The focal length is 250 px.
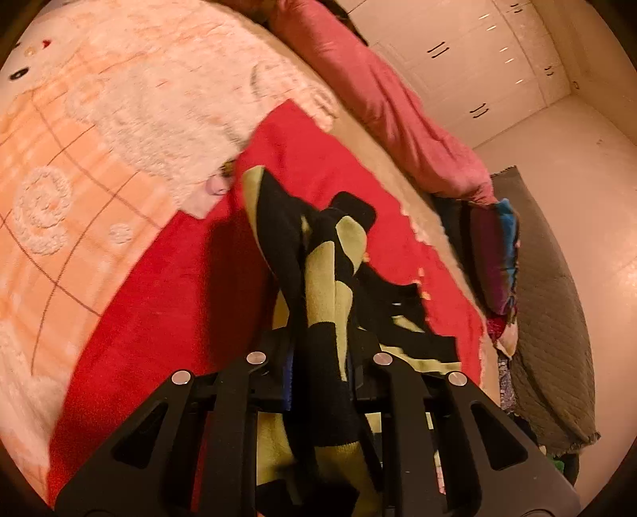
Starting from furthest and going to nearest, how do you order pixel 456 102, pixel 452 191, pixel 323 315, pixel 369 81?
pixel 456 102 → pixel 452 191 → pixel 369 81 → pixel 323 315

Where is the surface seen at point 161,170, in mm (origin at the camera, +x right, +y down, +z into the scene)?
(-132, -70, 168)

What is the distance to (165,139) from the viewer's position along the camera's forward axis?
0.18m

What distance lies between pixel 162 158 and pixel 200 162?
38 millimetres

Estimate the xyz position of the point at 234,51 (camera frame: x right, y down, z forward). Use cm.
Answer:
(-15.5, -37.4, 31.7)

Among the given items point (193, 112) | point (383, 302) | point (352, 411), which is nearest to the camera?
point (352, 411)

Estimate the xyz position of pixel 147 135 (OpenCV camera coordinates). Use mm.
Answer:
(-156, -108, 164)

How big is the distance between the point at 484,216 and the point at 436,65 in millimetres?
2036

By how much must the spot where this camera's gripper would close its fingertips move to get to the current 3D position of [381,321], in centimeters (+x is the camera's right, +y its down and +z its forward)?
(7.3, 4.3, 13.8)

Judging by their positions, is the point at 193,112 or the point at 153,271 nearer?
the point at 153,271

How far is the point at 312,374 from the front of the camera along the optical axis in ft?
0.25

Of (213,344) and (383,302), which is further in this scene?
(383,302)

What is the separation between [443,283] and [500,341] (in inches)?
28.61

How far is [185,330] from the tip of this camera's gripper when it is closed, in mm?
86

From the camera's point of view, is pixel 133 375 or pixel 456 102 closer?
pixel 133 375

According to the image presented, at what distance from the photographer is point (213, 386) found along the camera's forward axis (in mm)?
66

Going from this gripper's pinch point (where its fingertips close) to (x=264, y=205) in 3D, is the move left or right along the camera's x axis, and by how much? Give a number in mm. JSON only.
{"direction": "left", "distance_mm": 29}

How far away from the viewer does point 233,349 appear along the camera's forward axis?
0.500 ft

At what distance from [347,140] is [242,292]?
423mm

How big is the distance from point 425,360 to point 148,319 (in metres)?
0.30

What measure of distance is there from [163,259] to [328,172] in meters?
0.23

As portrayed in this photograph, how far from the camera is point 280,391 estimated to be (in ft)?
0.21

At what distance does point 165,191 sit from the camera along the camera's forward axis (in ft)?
0.54

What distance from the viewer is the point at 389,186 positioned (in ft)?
1.76

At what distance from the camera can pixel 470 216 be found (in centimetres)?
70.7

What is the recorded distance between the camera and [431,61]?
1.61 metres

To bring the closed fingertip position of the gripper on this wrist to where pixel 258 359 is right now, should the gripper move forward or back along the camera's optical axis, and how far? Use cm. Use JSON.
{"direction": "back", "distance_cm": 5.4}
